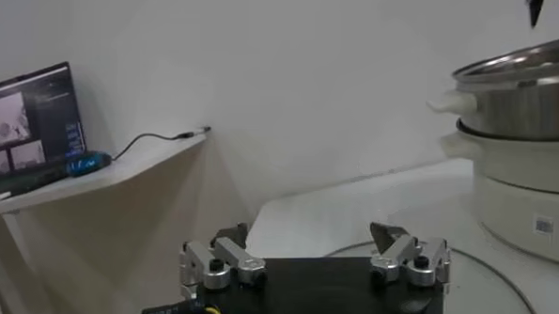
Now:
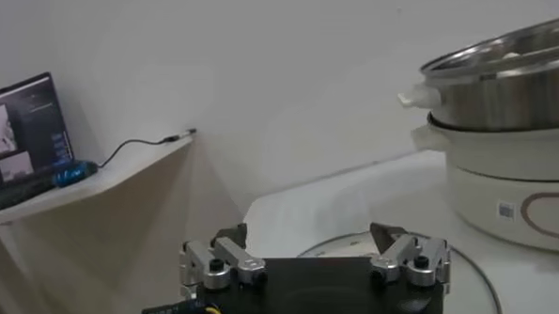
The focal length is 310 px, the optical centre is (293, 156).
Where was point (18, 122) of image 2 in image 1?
[33, 111]
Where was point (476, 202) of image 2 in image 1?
[508, 215]
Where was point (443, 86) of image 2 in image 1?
[480, 91]
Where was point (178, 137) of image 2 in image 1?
[192, 134]
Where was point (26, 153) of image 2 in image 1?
[39, 142]
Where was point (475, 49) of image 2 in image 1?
[510, 57]
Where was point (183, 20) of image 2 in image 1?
[205, 16]
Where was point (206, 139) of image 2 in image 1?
[220, 138]
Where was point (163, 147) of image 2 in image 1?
[177, 143]
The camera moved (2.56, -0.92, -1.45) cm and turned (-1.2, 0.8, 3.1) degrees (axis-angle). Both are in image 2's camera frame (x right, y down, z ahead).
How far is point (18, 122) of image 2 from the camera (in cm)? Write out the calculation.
Same point in image 1: (33, 111)
Lens distortion: small
Corrected for the turn = (33, 111) rotated by (1.2, -0.8, -3.1) degrees = (23, 118)
Parallax in x = 23 - 18 = 5 px, too small to triangulate
Depth by eye ≈ 78.6 cm
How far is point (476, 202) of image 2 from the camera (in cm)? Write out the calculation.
Same point in image 1: (508, 215)
Lens distortion: small
Corrected for the turn = (508, 215) rotated by (1.2, -0.8, -3.1) degrees = (504, 196)
Parallax in x = 504 - 476 = 28 px
Pixels from centre = 504 - 293 = 211 px
Depth = (focal length × move right - pixels from centre × move ahead) / parallax = (310 × 2.56 - 211 × (-1.45)) / 28 = (793.6 - (-305.95)) / 28 = 1099.55 / 28 = 39.3 cm
